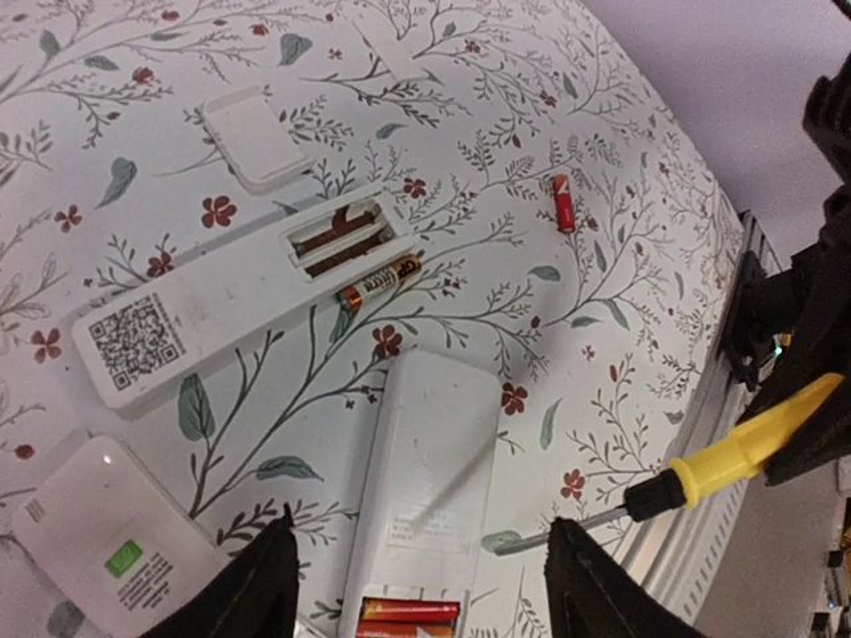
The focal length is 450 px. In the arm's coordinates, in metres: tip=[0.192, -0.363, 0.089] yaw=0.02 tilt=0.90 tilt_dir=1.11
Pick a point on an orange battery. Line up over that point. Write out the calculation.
Orange battery: pixel (388, 610)
Spot straight below the gripper: (313, 505)
Offset right in the picture ≈ 0.026 m
Offset up in the picture ≈ -0.043 m
Picture right, in the arm's axes = (cos(yaw), sin(yaw)) = (cos(0.02), sin(0.02)) = (1.000, 0.020)
Picture up, in the arm's axes = (-sin(yaw), cos(yaw)) = (-0.020, 1.000)
Move = offset right × picture right + offset up × picture up = 0.026 × (1.000, 0.020) + (-0.043) × (-0.020, 1.000) = (0.027, -0.042) m
Goal = tip + move = (0.192, -0.363) + (0.027, -0.042) = (0.219, -0.405) m
Distance to move = √(0.027² + (-0.042)²) = 0.050 m
Lined up already (within 0.02 m)? 0.050 ≥ 0.02, so no
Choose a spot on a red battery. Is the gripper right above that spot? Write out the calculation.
Red battery: pixel (565, 215)
Spot straight below the gripper: (313, 505)
Offset right in the picture ≈ 0.151 m
Offset up in the picture ≈ 0.169 m
Picture right, in the arm's axes = (cos(yaw), sin(yaw)) = (cos(0.02), sin(0.02)) = (1.000, 0.020)
Picture up, in the arm's axes = (-sin(yaw), cos(yaw)) = (-0.020, 1.000)
Move = offset right × picture right + offset up × picture up = 0.151 × (1.000, 0.020) + 0.169 × (-0.020, 1.000) = (0.148, 0.172) m
Goal = tip + move = (0.192, -0.363) + (0.148, 0.172) = (0.340, -0.191) m
Distance to move = √(0.148² + 0.172²) = 0.227 m
Lined up (within 0.02 m)? 0.227 ≥ 0.02, so no
